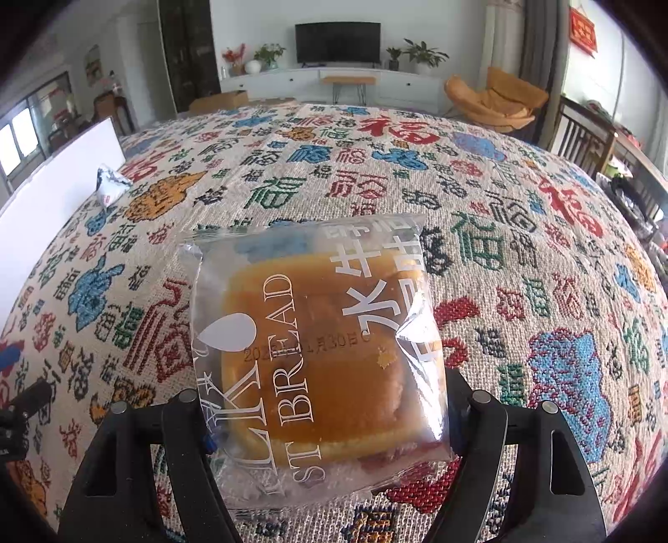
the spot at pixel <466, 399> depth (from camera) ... 2.7 in
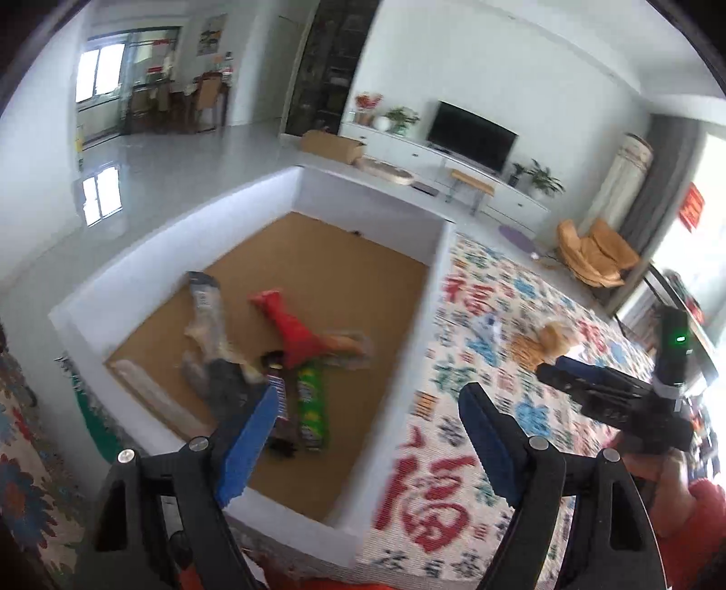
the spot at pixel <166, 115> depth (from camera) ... 91.8 in
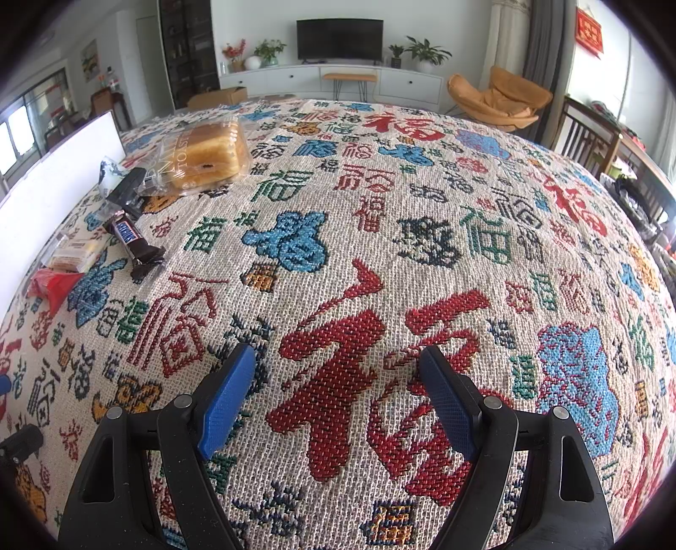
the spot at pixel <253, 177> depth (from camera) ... 8.7 in
